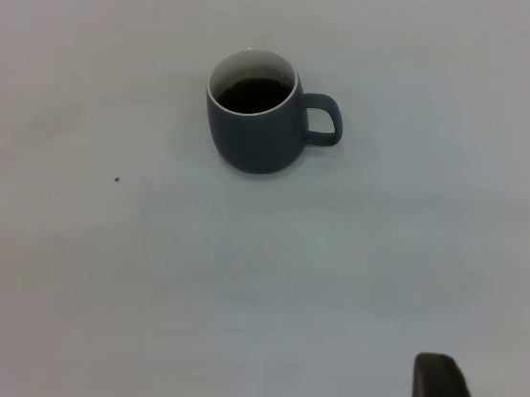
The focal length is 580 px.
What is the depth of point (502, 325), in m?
0.44
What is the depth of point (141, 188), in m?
0.50
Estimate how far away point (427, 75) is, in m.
0.56
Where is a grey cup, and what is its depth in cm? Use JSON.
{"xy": [256, 120], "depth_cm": 45.7}
